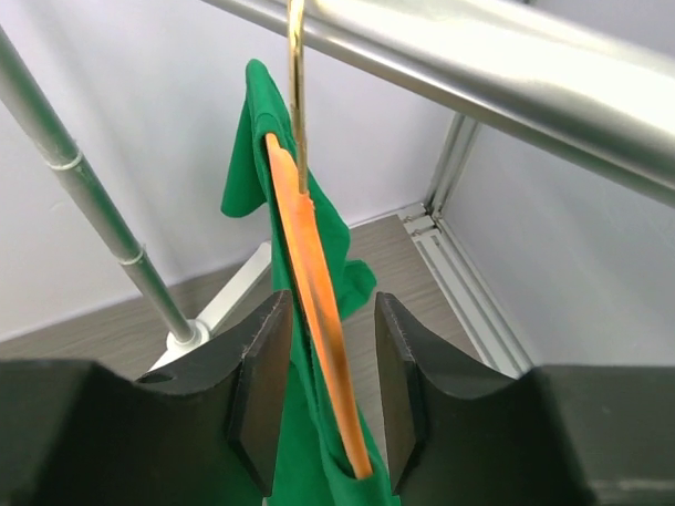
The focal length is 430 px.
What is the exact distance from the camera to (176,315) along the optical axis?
503 mm

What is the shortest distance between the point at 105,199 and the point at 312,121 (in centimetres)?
26.8

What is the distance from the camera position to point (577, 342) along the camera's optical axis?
566mm

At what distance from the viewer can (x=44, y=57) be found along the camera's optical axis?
0.340 metres

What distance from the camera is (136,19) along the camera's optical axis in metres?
0.345

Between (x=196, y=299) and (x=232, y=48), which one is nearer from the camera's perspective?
(x=232, y=48)

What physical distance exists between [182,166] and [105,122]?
0.318 feet

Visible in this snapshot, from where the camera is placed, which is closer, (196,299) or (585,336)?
(585,336)

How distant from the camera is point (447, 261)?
71.7 centimetres

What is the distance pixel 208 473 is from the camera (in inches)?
2.52

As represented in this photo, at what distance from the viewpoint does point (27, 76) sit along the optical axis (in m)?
0.226

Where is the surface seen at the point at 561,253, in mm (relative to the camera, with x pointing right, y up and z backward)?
(281, 0, -540)

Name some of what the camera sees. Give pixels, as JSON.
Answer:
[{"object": "orange hanger", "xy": [314, 280]}, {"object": "cloth", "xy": [335, 235]}, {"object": "grey rail", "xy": [481, 62]}]

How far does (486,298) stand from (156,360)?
0.500 metres

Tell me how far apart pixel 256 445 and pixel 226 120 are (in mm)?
426

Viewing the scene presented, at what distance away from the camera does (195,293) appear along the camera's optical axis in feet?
2.136

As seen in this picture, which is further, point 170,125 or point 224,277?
point 224,277

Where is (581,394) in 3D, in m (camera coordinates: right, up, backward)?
(0.019, -0.011, -0.033)
